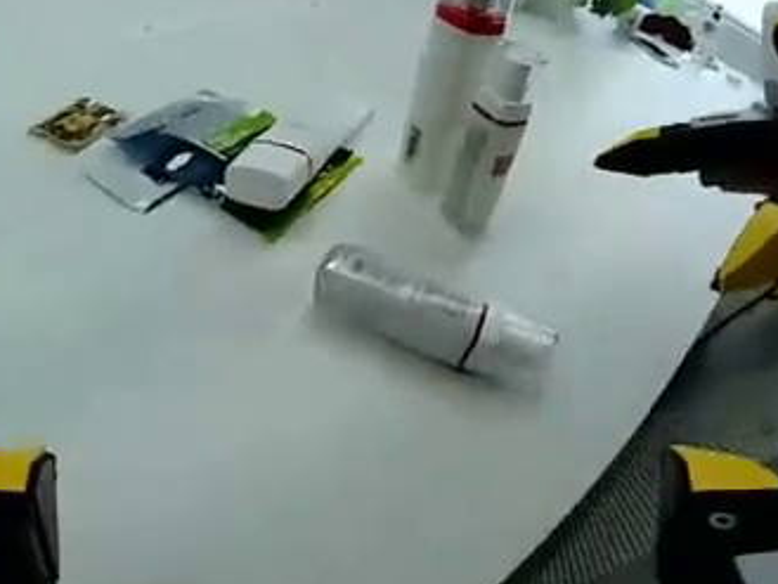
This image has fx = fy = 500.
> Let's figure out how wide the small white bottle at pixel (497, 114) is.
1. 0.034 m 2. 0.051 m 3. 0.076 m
1
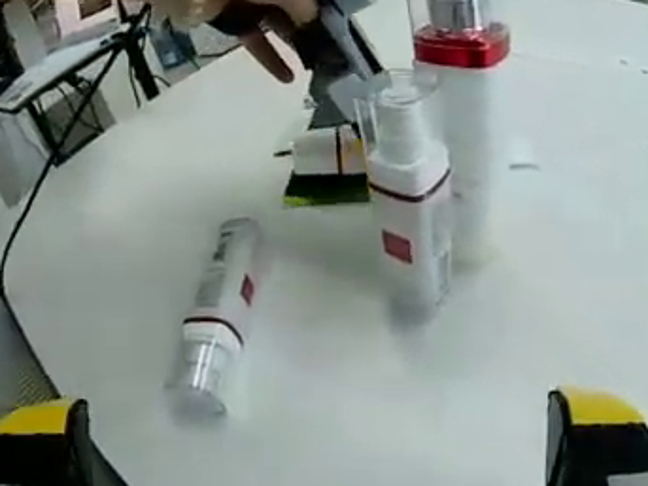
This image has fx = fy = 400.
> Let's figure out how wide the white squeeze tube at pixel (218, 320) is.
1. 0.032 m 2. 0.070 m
1
